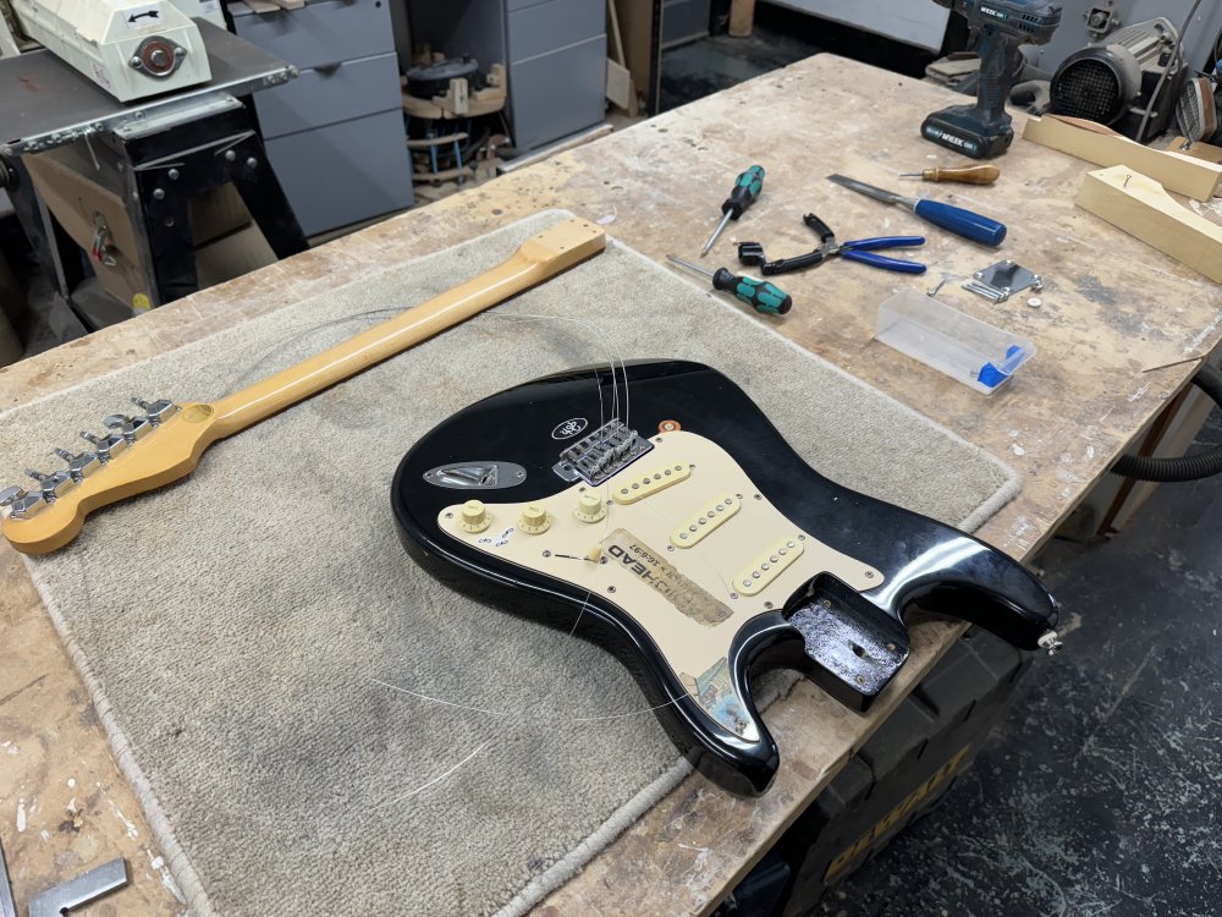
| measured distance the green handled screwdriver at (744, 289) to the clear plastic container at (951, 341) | 19 centimeters |
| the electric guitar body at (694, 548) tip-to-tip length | 46 centimeters |
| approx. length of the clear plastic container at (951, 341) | 13 centimeters |
